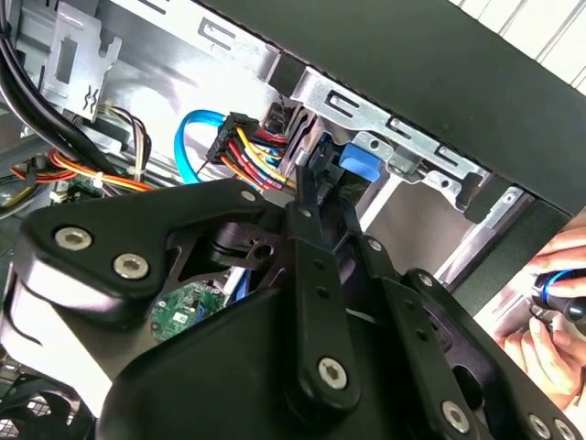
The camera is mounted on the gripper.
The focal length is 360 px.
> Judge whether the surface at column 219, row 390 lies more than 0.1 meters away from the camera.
No.
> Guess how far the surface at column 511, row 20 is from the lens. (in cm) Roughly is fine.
Looks like 27 centimeters.
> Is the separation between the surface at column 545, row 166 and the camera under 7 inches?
Yes.
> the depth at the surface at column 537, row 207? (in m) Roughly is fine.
Approximately 0.14 meters.
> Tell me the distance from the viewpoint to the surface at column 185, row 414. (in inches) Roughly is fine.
Somewhere near 2 inches.
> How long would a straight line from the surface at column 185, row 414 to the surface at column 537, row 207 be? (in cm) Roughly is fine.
Looks like 15 centimeters.
